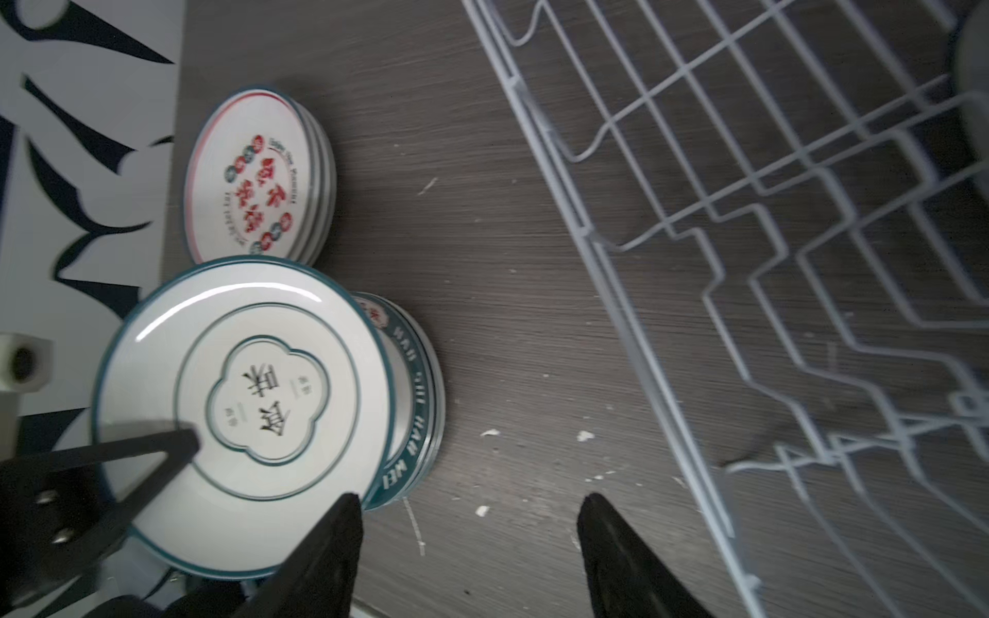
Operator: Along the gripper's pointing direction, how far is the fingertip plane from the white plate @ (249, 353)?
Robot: 12.9 cm
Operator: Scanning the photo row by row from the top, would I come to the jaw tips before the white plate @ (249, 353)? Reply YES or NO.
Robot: NO
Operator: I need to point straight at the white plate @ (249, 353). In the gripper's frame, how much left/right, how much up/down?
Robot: left: 15.1 cm and down: 3.6 cm
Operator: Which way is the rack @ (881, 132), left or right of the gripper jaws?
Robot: right
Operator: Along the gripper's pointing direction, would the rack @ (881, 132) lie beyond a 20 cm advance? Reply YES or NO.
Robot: NO
